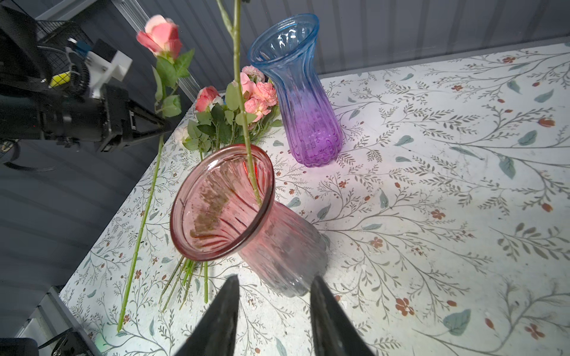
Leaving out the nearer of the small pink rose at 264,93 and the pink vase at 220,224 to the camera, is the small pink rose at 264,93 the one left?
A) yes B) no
A

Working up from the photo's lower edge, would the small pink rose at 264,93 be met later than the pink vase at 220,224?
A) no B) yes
B

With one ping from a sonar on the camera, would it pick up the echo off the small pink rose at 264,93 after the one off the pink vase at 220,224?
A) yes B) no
A

